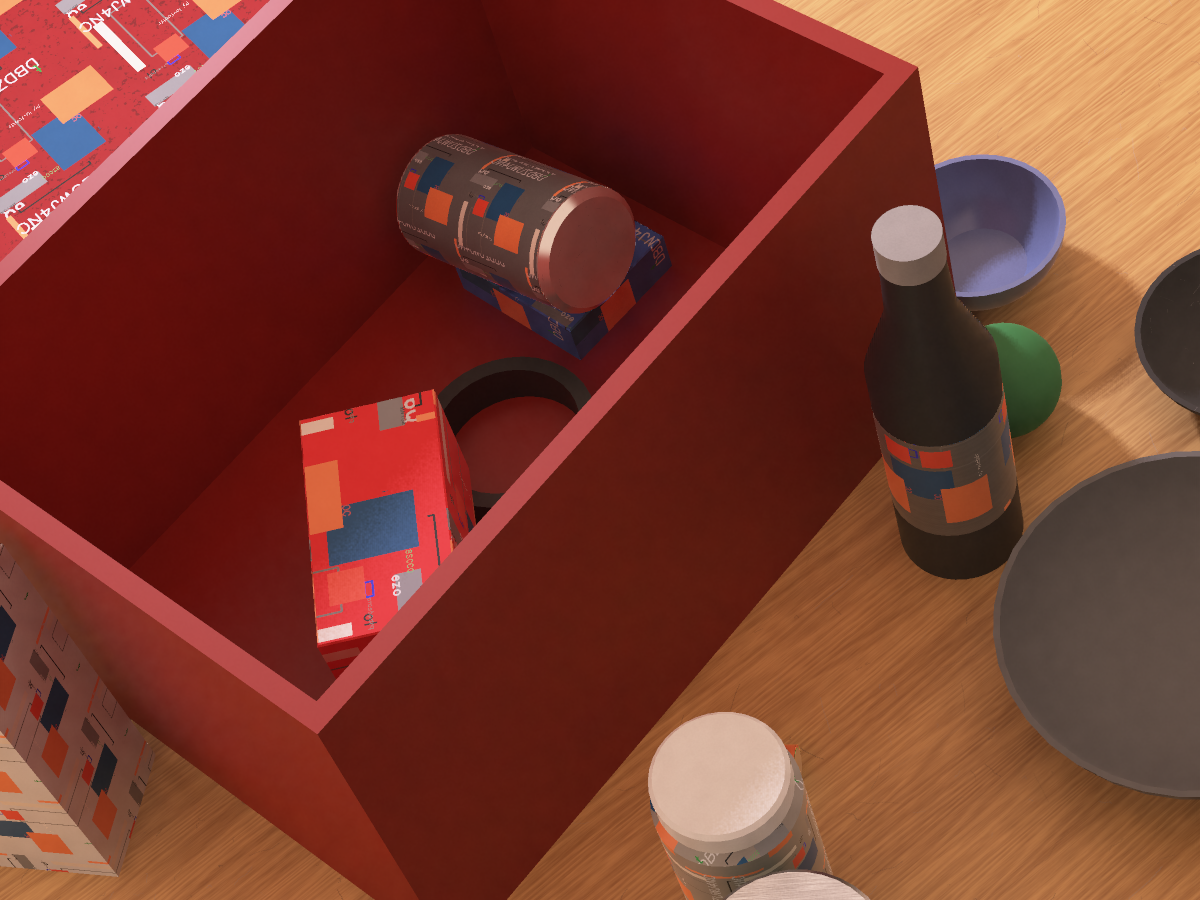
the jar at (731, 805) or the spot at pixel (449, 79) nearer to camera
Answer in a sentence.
Looking at the jar at (731, 805) and the spot at pixel (449, 79), what sits nearer the lens is the jar at (731, 805).

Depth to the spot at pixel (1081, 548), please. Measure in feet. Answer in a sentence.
The distance between the camera and the spot at pixel (1081, 548) comes out to 4.2 feet.

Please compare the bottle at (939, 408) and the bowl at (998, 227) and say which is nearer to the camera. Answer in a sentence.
For the bottle at (939, 408) versus the bowl at (998, 227), closer to the camera is the bottle.

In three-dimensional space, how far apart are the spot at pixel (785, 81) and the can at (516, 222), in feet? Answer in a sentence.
As the crow flies, the spot at pixel (785, 81) to the can at (516, 222) is 0.5 feet.

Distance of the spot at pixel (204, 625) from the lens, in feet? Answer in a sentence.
The depth of the spot at pixel (204, 625) is 3.7 feet.

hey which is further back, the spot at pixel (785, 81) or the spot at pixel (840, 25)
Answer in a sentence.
Of the pair the spot at pixel (785, 81) and the spot at pixel (840, 25), the one farther out is the spot at pixel (840, 25).

